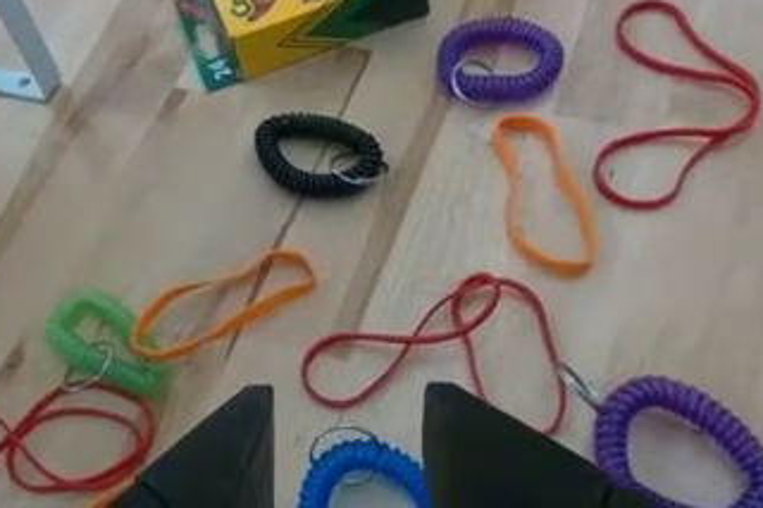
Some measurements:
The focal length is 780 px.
(1) Going by the photo, to move the green coil at column 101, row 363 to where the black coil at column 313, row 127 is, would you go right or left?
Solution: Right.
(2) Does the black coil at column 313, row 127 come in narrower than 2.4 centimeters? Reply YES or NO.
Solution: NO.
(3) Which way in the image, up or down, should the robot move the black coil at column 313, row 127 to put it at the green coil at column 101, row 363?
Solution: Down.
